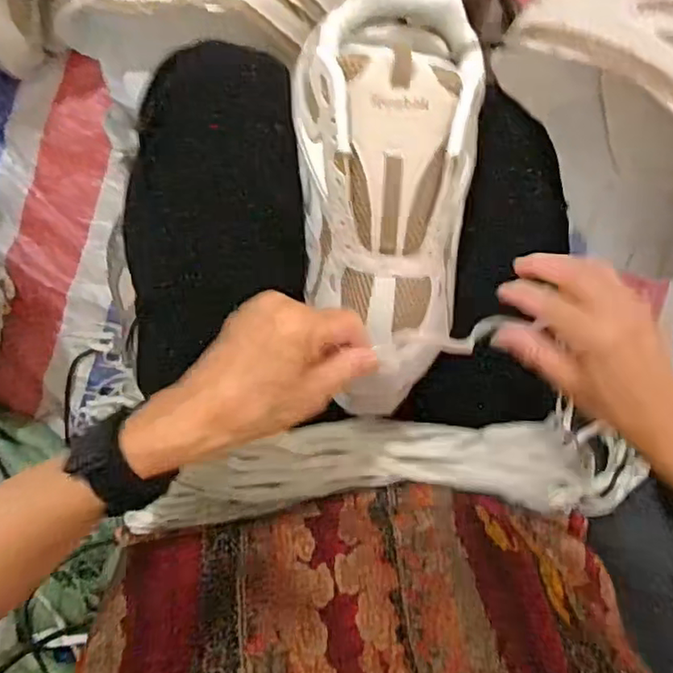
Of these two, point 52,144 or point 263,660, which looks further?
point 52,144

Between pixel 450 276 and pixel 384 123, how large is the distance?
0.12m

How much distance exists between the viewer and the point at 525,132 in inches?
17.75

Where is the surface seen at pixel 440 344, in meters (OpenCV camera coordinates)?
(0.071, 0.005, 0.414)

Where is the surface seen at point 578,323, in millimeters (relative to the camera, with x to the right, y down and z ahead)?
(136, -7, 338)

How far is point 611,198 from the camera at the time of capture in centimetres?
48.6

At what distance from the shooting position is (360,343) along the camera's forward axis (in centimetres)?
34.7

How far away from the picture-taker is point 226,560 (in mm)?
338

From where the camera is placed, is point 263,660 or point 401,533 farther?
point 401,533

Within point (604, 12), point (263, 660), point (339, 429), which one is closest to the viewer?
point (263, 660)

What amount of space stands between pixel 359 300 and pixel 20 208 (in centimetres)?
51.2

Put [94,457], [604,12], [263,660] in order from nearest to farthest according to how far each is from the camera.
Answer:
[263,660], [94,457], [604,12]

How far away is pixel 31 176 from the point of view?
2.333 ft

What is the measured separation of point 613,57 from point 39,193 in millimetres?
630

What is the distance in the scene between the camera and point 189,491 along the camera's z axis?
407mm

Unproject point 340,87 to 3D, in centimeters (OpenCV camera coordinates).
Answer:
(0.2, -14.3, 34.4)

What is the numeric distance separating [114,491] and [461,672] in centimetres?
18.4

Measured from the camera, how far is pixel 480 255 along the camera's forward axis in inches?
19.65

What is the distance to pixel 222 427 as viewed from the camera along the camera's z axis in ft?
1.00

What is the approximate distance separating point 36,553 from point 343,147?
269 mm

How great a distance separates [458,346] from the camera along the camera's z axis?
415 mm

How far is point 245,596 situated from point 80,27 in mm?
504

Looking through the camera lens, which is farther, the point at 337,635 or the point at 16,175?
the point at 16,175
